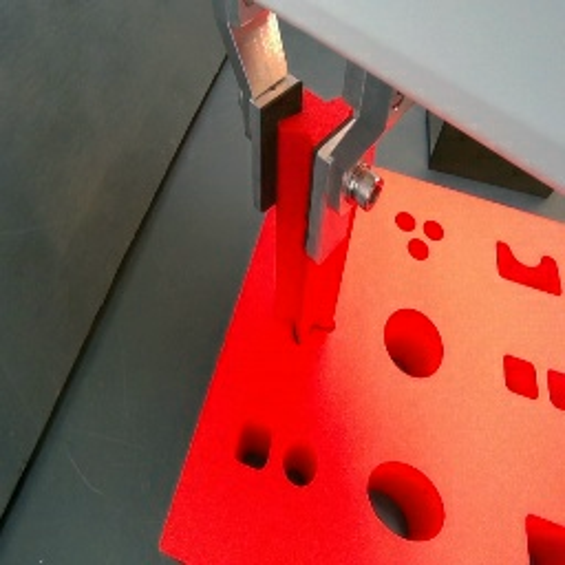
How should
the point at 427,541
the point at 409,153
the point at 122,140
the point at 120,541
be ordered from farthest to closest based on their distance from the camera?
the point at 409,153 → the point at 122,140 → the point at 120,541 → the point at 427,541

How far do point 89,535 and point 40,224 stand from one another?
0.506 ft

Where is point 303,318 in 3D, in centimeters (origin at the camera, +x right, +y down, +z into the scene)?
(1.4, 1.3, 18.2)

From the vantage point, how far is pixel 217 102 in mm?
387

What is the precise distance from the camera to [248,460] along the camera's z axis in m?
0.200

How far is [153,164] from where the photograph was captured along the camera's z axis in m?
0.316

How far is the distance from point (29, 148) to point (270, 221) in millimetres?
171

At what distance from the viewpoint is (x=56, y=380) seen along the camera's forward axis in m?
0.228

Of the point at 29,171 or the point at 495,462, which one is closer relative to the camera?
the point at 495,462

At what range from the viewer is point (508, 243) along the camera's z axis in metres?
0.245

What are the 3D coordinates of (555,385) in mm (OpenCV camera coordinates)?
(168, 45, 206)

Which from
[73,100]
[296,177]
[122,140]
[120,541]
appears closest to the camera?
[296,177]

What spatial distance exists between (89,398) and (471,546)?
235 mm

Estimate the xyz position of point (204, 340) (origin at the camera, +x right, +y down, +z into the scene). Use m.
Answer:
(-0.053, 0.031, 0.258)

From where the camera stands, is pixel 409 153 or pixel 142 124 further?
pixel 409 153

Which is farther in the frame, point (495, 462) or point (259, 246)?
point (259, 246)

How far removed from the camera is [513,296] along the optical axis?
22.5 cm

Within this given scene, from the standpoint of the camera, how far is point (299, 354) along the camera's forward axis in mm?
202

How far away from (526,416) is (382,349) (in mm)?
81

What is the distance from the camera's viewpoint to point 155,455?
0.221 m

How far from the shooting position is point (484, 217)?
256 mm

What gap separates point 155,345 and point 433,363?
19.2 cm

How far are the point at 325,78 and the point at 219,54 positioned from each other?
13.0 centimetres
